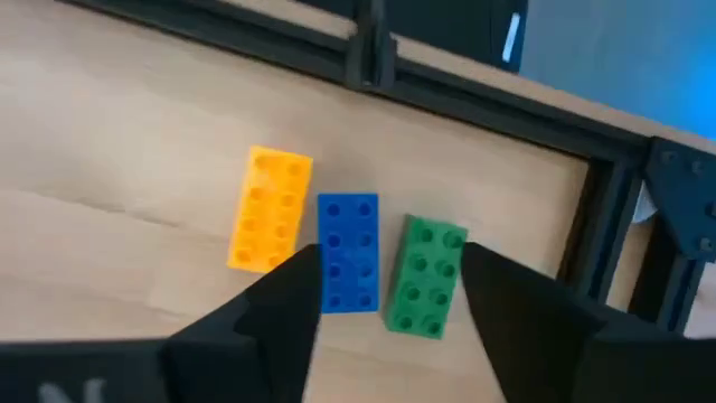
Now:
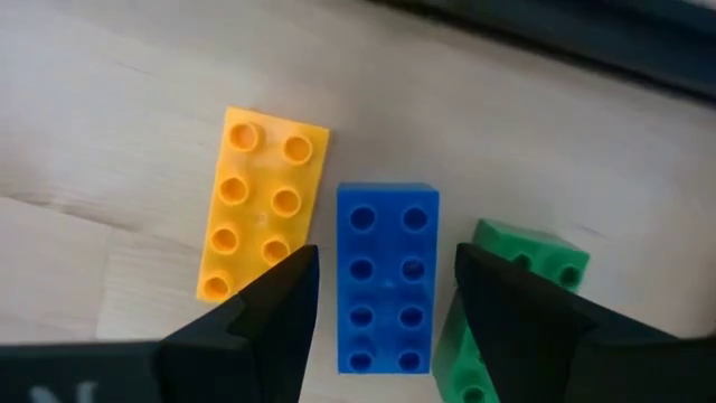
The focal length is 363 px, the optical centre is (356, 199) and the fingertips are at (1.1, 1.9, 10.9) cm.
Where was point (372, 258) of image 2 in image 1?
[339, 233]
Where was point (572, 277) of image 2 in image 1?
[460, 242]
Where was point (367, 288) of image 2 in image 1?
[337, 252]
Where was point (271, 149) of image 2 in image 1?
[279, 170]
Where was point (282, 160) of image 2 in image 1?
[286, 176]
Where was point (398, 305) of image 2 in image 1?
[357, 263]
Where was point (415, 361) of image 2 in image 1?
[368, 300]
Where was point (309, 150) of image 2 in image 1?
[301, 170]
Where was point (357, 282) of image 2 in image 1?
[331, 248]
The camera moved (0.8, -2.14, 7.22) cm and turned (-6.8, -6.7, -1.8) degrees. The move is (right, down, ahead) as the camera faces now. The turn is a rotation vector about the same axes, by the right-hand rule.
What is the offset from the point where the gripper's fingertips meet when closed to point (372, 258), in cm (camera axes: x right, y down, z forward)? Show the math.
Match in image 1: (339, 233)
Lens distortion: small
With the camera's turn undone = (339, 233) rotated by (6.8, 6.7, 1.8) degrees = (381, 190)
Parallax in y = 190 − 258 = -68 px
Pixels from centre = 190 − 199 = -9 px
Depth = (focal length × move down − pixels from centre × move ahead) ÷ parallax = (363 × (-2.14) − (-9) × 7.22) ÷ (-68) = (-776.82 − (-64.98)) ÷ (-68) = -711.84 ÷ (-68) = 10.5 cm
Right of the camera = (x − centre x) × depth ÷ focal length = (372 − 356) × 10.5 ÷ 363 = 0.5 cm
Down from the camera = (y − centre y) × depth ÷ focal length = (258 − 199) × 10.5 ÷ 363 = 1.7 cm
From the fingertips = (right, down, depth) − fingertips = (0.5, 1.7, 10.5) − (1.1, 1.9, 10.9) = (-0.6, -0.2, -0.4) cm
Between the fingers? yes
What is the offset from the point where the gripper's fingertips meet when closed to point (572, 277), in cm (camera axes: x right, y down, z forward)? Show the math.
Match in image 1: (460, 242)
Lens distortion: small
With the camera's turn undone = (460, 242) rotated by (6.8, 6.7, 1.8) degrees = (506, 204)
Parallax in y = 204 − 277 = -73 px
Pixels from centre = 204 − 199 = 5 px
Depth = (focal length × move down − pixels from centre × move ahead) ÷ parallax = (363 × (-2.14) − 5 × 7.22) ÷ (-73) = (-776.82 − 36.1) ÷ (-73) = -812.92 ÷ (-73) = 11.1 cm
Right of the camera = (x − centre x) × depth ÷ focal length = (572 − 356) × 11.1 ÷ 363 = 6.6 cm
Down from the camera = (y − centre y) × depth ÷ focal length = (277 − 199) × 11.1 ÷ 363 = 2.4 cm
From the fingertips = (right, down, depth) − fingertips = (6.6, 2.4, 11.1) − (1.1, 1.9, 10.9) = (5.5, 0.5, 0.2) cm
Between the fingers? no
